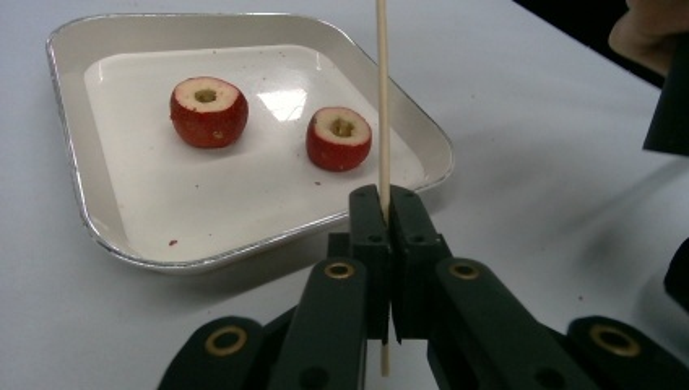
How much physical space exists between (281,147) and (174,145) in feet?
0.149

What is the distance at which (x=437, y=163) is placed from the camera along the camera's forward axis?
17.1 centimetres

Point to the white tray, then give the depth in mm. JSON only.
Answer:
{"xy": [244, 252], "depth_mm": 108}

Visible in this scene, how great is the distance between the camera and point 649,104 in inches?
12.47

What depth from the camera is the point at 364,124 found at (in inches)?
6.34

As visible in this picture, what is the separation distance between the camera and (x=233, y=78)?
0.189 metres

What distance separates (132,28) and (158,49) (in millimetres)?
15

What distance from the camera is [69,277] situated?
108 millimetres

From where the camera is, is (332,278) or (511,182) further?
(511,182)

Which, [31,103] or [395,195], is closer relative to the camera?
[395,195]

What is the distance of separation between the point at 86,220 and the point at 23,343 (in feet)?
0.118

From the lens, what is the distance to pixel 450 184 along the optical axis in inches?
7.11

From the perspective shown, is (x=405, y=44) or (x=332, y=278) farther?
(x=405, y=44)

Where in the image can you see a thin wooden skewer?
[382, 98]

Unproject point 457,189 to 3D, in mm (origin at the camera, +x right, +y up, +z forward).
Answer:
(57, 3, 179)

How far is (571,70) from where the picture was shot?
329 millimetres

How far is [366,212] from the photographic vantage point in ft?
0.288

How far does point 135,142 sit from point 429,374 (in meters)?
0.144

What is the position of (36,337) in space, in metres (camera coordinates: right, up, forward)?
(-0.085, -0.039, 0.097)
